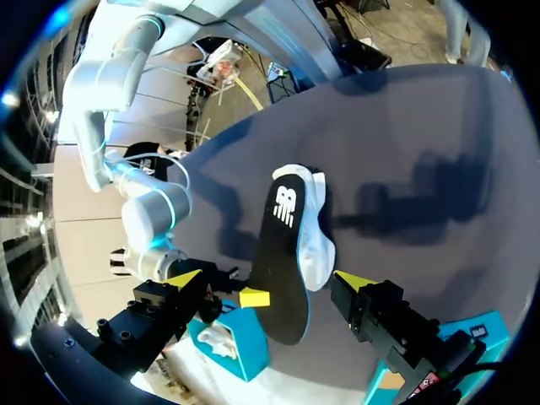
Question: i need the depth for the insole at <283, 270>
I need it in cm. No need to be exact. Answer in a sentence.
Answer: The camera is separated from the insole at <283, 270> by 22 centimetres.

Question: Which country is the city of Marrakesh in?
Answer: Morocco

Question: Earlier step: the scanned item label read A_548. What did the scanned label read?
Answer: The scanned label read A_548.

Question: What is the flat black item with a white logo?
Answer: A shoe insole

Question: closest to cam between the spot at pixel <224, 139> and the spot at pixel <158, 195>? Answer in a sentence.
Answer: From the camera's viewpoint, the closer of the spot at pixel <224, 139> and the spot at pixel <158, 195> is the spot at pixel <158, 195>.

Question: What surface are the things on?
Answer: They are on a dark grey tabletop.

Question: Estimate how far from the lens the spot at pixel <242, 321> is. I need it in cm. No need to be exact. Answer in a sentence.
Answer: The z-distance from the camera to the spot at pixel <242, 321> is 46 centimetres.

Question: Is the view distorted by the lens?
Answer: Yes, it is a wide fisheye view with curved, dark edges.

